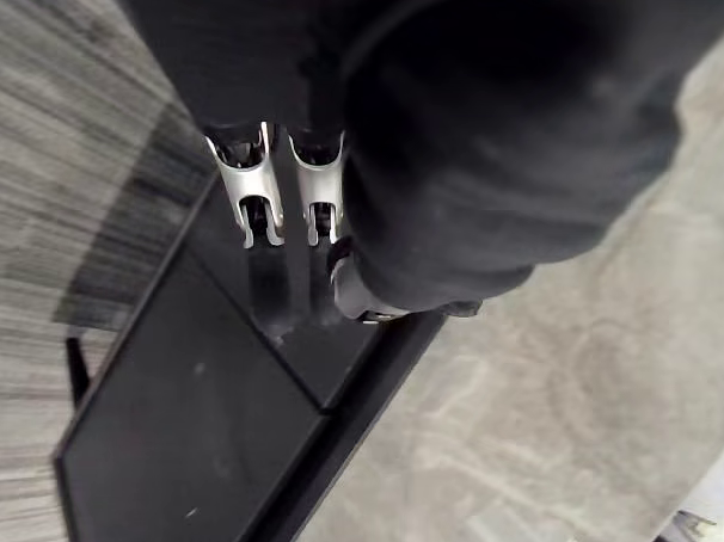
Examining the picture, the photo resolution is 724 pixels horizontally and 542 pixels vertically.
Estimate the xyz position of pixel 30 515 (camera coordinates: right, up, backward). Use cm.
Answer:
(-80.7, -59.5, -88.4)

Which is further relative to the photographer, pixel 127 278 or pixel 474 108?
pixel 127 278

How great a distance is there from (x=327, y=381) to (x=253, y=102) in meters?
0.250

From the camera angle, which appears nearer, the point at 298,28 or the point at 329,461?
the point at 298,28

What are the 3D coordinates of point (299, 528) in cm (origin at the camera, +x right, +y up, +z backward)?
(-4.7, -19.6, -27.4)

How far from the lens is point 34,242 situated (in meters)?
0.612

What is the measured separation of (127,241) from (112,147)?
0.579 feet

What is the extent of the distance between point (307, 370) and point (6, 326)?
668 mm

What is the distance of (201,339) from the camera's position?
401 mm

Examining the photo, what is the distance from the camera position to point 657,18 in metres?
0.040

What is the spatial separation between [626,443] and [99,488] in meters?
0.542

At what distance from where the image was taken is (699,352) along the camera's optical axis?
0.603ft

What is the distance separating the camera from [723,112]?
7.81 inches

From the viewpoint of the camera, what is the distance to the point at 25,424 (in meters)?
0.766

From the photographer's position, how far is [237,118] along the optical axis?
82mm

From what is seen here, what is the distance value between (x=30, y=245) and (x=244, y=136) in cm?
72.9

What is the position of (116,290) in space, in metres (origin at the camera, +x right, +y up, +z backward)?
(-0.485, -0.040, -0.738)

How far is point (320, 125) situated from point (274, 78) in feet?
0.044

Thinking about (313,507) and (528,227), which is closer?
(528,227)

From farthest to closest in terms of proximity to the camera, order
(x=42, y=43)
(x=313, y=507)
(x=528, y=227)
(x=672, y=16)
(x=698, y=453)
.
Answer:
(x=42, y=43), (x=313, y=507), (x=698, y=453), (x=528, y=227), (x=672, y=16)

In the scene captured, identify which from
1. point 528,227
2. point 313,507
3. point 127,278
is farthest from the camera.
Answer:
point 127,278

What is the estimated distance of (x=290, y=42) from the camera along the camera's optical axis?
0.067m

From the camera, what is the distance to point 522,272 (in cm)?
7.5
